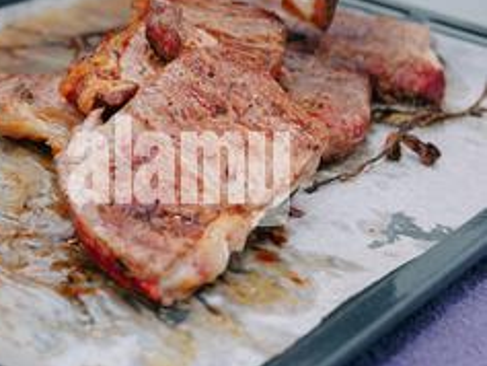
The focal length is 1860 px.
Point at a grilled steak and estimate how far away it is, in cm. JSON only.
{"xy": [177, 223], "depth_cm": 99.8}
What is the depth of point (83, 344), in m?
0.938
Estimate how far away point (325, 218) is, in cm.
108.0
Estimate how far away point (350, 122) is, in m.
1.147
